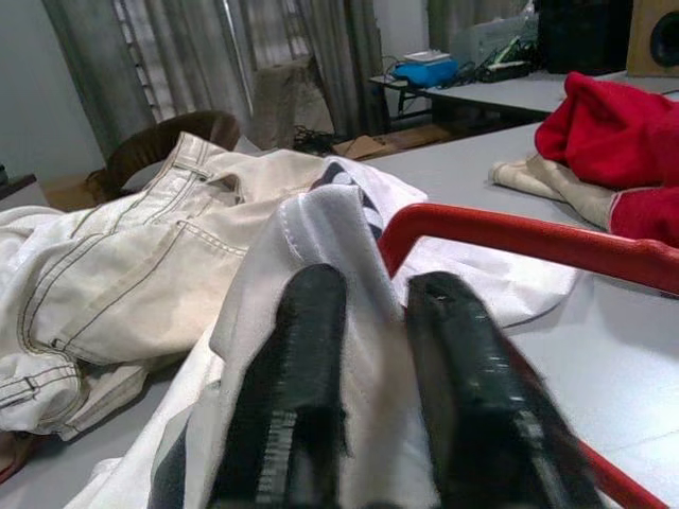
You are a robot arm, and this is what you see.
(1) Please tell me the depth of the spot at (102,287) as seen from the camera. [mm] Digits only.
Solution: 287
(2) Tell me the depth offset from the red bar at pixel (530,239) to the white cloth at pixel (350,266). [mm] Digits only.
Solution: 22
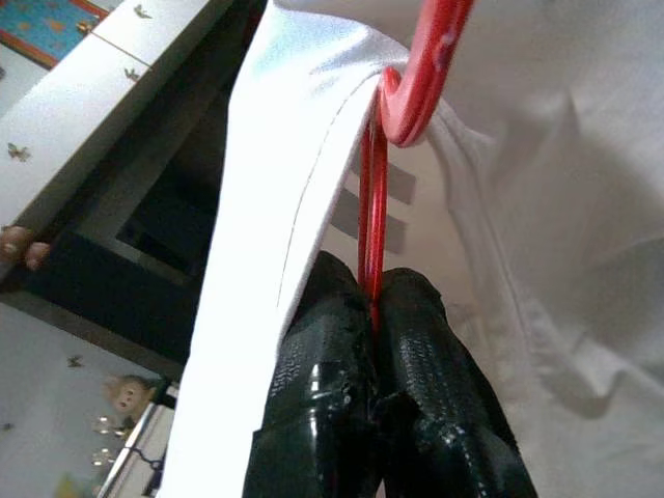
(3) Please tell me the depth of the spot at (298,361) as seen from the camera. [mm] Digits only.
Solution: 62
